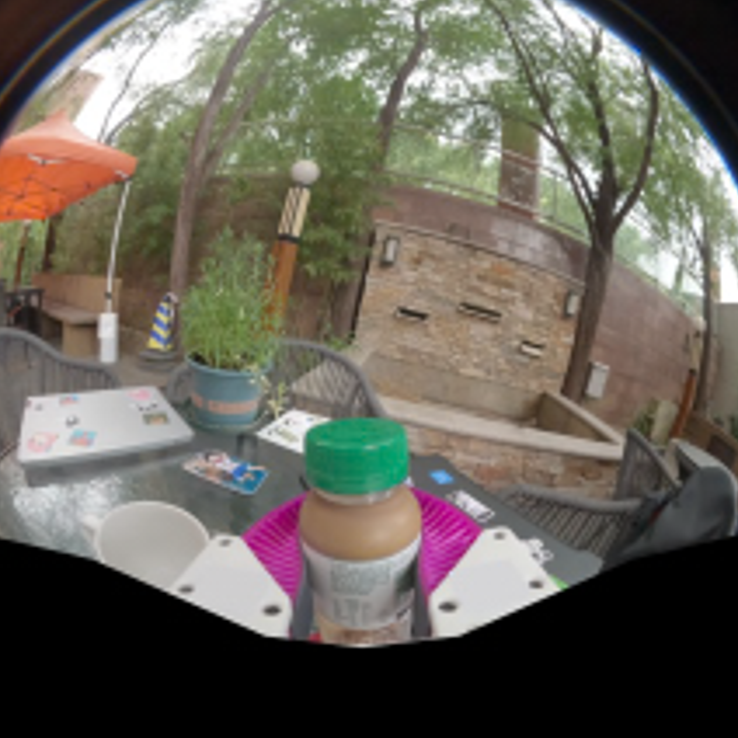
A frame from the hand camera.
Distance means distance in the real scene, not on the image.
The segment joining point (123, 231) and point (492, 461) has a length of 4.61 m.
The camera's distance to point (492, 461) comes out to 1.61 m.
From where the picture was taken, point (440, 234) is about 2.98 m away.
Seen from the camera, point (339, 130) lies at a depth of 2.22 m.
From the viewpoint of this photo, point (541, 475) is 1.60 m away.
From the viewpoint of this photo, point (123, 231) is 2.59 m away.
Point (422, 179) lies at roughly 3.05 m from the camera.
